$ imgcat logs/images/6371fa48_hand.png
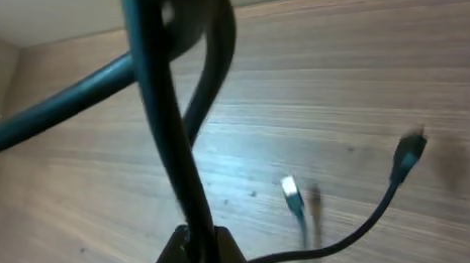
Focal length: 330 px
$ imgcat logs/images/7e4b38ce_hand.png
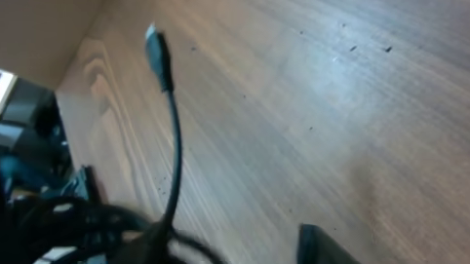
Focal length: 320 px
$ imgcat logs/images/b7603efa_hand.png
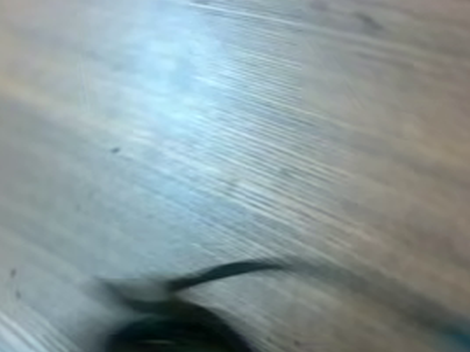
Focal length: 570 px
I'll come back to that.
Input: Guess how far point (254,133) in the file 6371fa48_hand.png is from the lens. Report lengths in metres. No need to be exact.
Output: About 0.39m.
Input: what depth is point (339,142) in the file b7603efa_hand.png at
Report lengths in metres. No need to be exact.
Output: About 0.31m.
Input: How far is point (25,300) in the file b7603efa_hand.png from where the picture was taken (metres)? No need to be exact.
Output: About 0.37m.
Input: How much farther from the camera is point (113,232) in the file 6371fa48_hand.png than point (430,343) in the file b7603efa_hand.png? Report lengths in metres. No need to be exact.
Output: 0.20m.
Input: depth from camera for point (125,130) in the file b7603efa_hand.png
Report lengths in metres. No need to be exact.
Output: About 0.36m.
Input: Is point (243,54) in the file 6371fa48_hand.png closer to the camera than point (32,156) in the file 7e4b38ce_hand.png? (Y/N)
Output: Y.
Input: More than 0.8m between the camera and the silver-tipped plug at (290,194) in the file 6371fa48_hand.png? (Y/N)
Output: N.
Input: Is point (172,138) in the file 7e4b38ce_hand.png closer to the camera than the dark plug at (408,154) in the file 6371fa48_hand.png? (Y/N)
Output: N.
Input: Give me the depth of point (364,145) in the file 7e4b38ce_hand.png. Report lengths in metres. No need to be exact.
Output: About 0.31m.
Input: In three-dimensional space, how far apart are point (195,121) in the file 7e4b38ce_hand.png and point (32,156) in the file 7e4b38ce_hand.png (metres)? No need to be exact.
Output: About 2.44m.
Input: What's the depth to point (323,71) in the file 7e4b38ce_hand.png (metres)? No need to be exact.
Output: About 0.35m.
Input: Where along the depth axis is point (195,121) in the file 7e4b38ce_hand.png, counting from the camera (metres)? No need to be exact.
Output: About 0.48m.
